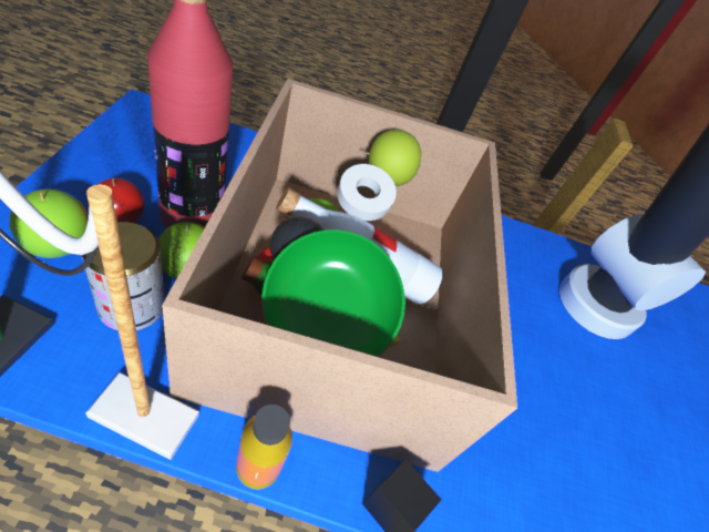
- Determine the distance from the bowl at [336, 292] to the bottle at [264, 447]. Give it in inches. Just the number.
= 6.6
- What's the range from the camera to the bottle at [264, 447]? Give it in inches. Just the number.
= 15.3
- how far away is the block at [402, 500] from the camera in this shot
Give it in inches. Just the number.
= 16.9
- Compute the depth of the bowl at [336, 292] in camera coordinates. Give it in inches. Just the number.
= 19.2
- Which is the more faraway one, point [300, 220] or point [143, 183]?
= point [143, 183]
